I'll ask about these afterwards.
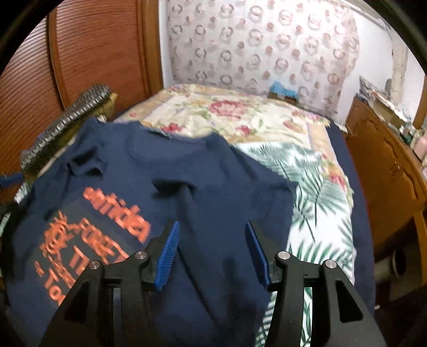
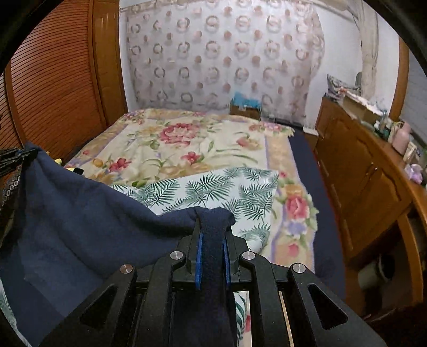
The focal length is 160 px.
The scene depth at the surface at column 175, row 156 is 847 millimeters.
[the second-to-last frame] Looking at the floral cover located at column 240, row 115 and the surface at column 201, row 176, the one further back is the floral cover located at column 240, row 115.
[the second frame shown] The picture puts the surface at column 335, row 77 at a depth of 1132 millimeters.
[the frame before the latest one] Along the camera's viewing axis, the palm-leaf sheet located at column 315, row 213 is 179 millimeters out.
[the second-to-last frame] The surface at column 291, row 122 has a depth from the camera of 847 millimeters.
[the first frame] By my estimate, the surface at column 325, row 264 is 61 millimeters from the camera.
